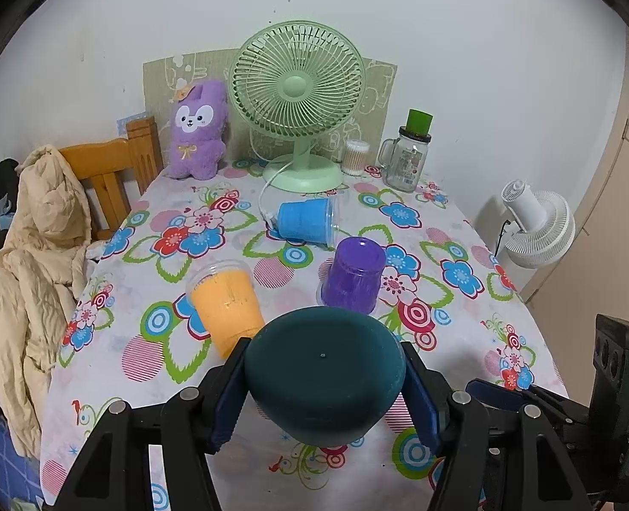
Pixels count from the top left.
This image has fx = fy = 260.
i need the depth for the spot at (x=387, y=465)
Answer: I'd say 17.7 cm.
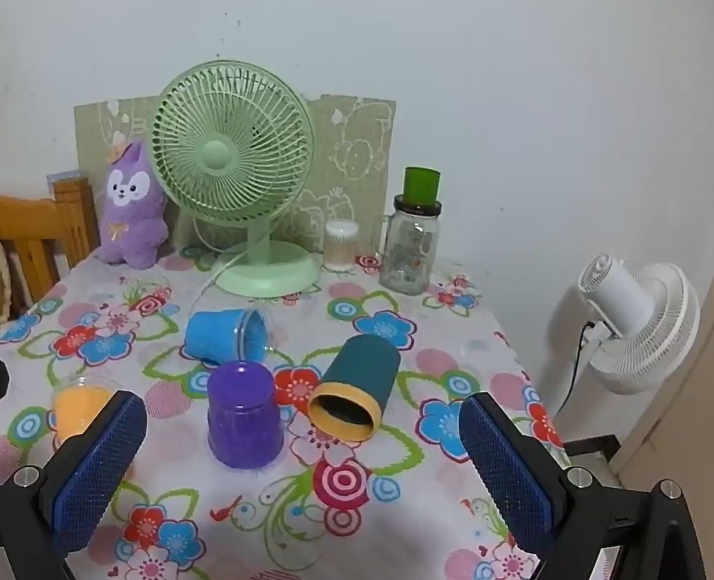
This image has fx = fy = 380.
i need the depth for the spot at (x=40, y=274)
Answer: I'd say 62.7 cm.
